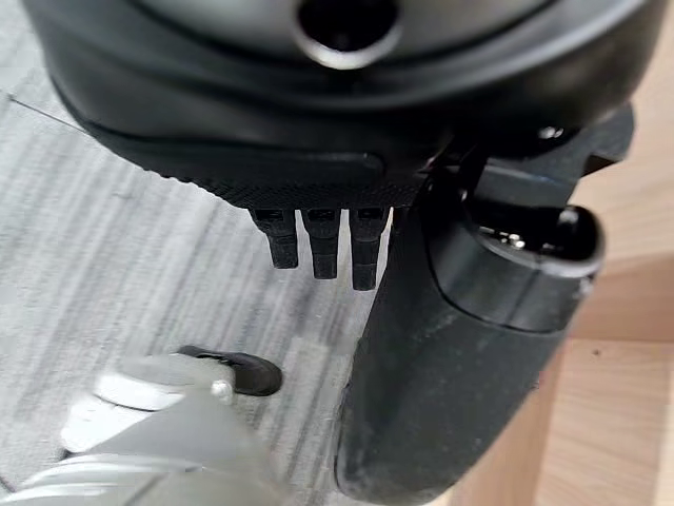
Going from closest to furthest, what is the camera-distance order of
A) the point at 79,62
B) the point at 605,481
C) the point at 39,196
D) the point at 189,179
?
the point at 79,62 → the point at 189,179 → the point at 605,481 → the point at 39,196

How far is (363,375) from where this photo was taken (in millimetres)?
80

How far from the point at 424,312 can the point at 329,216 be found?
0.285 ft

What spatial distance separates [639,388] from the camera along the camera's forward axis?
342 millimetres

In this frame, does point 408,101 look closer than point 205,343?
Yes

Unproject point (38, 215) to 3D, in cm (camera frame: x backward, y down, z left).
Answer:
(-49.2, -7.7, 48.5)

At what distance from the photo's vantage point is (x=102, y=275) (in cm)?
51.1

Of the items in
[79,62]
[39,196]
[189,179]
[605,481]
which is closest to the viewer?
[79,62]

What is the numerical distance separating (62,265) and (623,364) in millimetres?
776

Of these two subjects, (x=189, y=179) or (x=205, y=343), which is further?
(x=205, y=343)

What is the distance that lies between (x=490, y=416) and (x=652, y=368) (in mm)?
402

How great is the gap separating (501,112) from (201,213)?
598mm

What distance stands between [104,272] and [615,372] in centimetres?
72.1

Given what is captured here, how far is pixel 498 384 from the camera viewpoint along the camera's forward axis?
0.065 m

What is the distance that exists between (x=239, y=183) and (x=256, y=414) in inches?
23.03

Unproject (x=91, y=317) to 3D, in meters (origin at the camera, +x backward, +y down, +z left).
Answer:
(-0.501, 0.081, 0.408)

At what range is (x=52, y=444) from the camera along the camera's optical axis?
469 mm

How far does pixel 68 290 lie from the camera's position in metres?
0.495

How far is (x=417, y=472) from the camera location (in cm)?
8.2

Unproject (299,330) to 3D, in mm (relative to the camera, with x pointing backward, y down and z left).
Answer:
(-605, 122, 100)

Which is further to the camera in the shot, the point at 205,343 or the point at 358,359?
the point at 205,343

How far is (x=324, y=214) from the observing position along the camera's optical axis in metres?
0.137

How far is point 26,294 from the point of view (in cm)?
47.8
